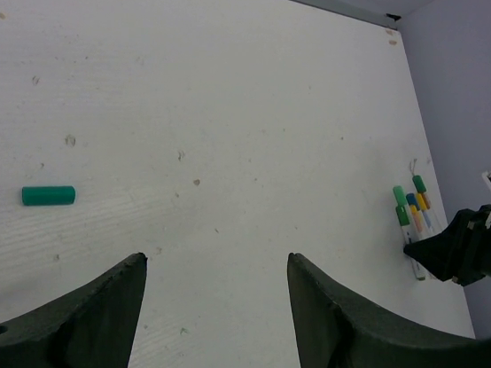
Prompt: What is the fingertip distance to the loose green cap? Give it in inches. Format: JSON
Response: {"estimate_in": 5.6}

